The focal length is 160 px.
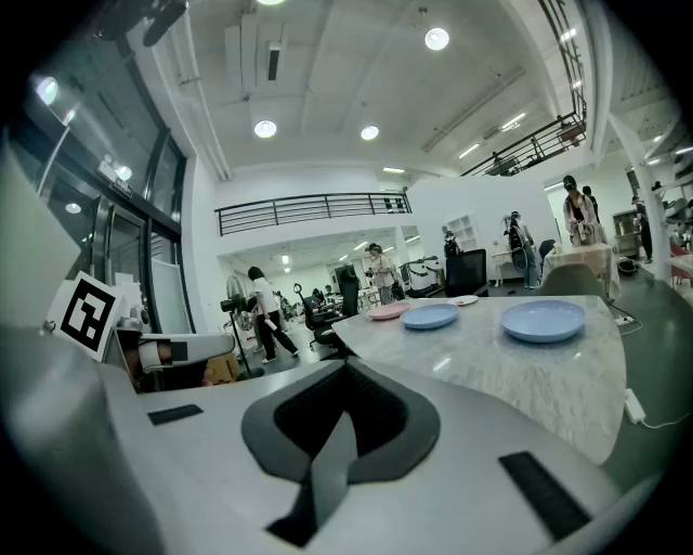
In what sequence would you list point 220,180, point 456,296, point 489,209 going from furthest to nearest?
point 220,180 → point 489,209 → point 456,296

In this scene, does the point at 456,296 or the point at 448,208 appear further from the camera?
the point at 448,208

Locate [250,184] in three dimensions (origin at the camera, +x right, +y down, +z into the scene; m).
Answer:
(-2.772, -2.720, 3.898)

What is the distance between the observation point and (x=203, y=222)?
9.214 ft

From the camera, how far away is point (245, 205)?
3.74 meters

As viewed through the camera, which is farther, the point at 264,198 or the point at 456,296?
the point at 264,198

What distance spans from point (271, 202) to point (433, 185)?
4630 mm

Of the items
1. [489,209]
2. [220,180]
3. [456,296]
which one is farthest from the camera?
[220,180]

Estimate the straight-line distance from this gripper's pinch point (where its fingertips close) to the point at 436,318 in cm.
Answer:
65.1

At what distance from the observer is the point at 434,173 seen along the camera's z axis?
6.09 meters

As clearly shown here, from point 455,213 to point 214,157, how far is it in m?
6.44

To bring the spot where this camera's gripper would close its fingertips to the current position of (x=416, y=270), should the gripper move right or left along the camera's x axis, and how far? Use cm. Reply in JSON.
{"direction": "right", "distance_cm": 188.9}

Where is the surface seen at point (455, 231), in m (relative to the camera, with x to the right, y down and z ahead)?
(2.878, -1.298, 3.832)

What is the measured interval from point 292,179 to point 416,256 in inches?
200.06

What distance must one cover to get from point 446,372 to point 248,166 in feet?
19.16

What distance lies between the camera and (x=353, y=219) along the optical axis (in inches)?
180.17

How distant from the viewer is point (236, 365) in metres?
1.95

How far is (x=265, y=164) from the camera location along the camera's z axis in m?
3.93

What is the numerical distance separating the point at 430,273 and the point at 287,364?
413.9cm

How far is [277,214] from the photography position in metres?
4.05

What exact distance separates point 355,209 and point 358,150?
2452 mm

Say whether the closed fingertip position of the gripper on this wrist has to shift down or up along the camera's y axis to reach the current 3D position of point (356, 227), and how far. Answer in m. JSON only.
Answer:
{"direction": "up", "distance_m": 1.574}

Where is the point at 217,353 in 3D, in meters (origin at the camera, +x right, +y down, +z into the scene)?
(-0.138, 0.078, 0.137)

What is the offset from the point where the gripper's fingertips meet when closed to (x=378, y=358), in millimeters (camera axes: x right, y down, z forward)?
(98, 180, 349)

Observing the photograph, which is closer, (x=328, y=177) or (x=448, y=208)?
(x=448, y=208)

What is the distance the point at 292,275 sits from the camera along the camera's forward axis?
19.739 feet

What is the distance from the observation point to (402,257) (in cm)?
500.0
